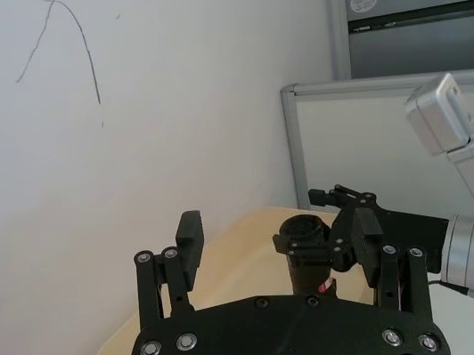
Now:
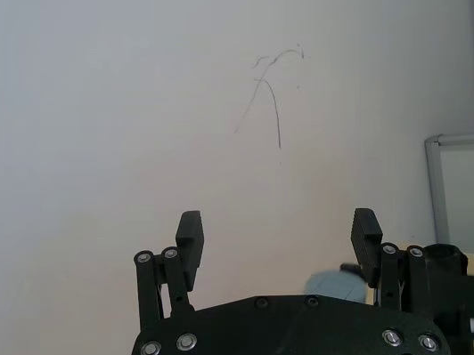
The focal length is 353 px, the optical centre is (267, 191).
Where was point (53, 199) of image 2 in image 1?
out of view
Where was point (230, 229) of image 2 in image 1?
[33, 222]
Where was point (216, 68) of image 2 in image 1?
out of view
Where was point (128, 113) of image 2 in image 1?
out of view
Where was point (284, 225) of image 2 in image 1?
[119, 203]
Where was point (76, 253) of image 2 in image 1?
out of view
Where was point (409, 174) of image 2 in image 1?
[266, 127]
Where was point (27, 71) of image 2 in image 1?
out of view
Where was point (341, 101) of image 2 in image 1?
[182, 41]
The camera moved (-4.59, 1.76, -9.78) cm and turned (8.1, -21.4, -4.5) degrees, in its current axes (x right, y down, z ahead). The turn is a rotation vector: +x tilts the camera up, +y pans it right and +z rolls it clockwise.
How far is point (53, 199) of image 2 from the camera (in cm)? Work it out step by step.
Match in image 1: out of view, so can't triangulate
Estimated depth: about 36.2 cm
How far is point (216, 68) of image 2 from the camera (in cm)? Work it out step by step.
Match in image 1: out of view, so can't triangulate
Estimated depth: about 48.1 cm
